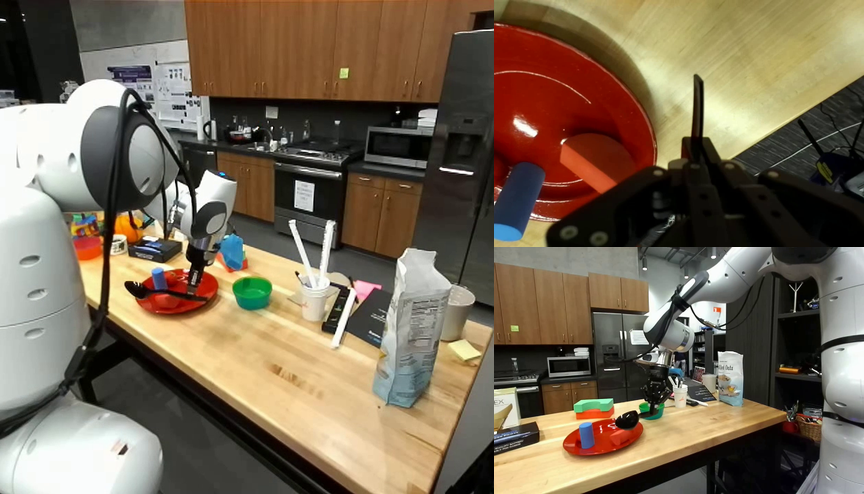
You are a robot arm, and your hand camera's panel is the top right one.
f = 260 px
Hey, how wide's the blue cylinder seen at (x=517, y=197)? Answer: 1.5 inches
What's the length of the vector from the blue cylinder seen at (x=517, y=197) to the red plate seen at (x=528, y=95)? Answer: 4.4 inches
